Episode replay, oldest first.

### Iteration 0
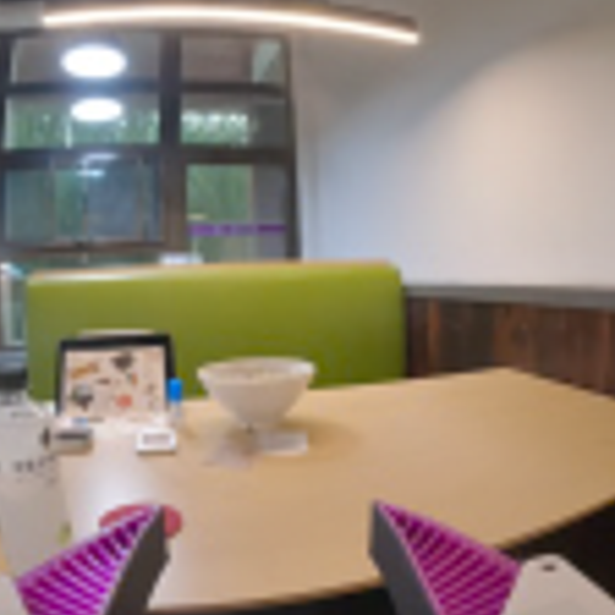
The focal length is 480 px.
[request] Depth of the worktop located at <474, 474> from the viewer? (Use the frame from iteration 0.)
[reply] 56.7 cm
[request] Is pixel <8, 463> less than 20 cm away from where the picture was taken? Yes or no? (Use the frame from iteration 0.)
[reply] no

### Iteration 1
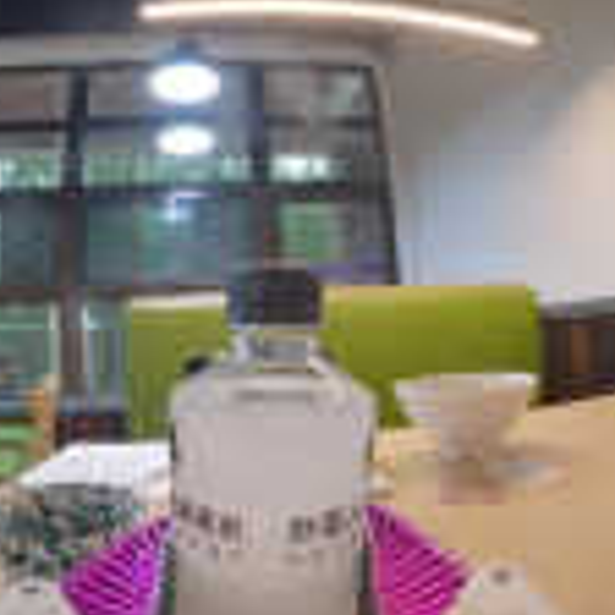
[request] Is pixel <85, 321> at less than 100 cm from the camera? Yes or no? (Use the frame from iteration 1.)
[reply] no
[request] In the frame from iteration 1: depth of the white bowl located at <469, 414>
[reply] 55.0 cm
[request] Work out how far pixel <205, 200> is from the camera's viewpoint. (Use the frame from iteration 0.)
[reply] 299.4 cm
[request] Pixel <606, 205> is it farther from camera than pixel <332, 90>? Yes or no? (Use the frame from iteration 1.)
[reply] no
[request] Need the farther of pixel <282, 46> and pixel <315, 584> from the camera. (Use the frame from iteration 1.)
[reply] pixel <282, 46>
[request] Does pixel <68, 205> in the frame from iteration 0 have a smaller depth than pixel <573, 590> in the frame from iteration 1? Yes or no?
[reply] no
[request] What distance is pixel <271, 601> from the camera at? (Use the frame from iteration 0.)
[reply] 33.1 cm
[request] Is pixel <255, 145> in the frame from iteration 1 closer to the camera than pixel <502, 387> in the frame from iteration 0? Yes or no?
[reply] no
